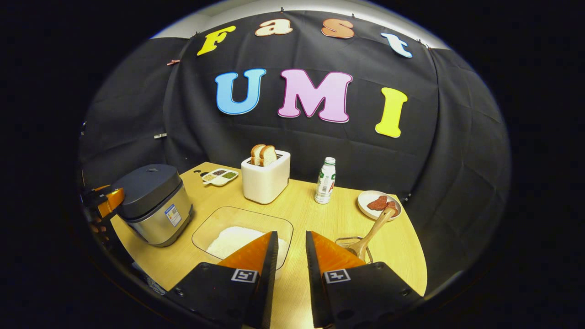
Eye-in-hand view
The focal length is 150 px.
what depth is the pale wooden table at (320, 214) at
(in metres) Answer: Approximately 0.495 m.
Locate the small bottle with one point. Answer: (325, 181)
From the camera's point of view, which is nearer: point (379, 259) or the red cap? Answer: I'd need a view that shows the red cap, and this one doesn't.
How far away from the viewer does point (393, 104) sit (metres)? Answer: That's 0.560 m.
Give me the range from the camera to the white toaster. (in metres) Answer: I'd say 0.483 m.
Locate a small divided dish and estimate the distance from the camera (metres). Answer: (220, 176), 0.656 m
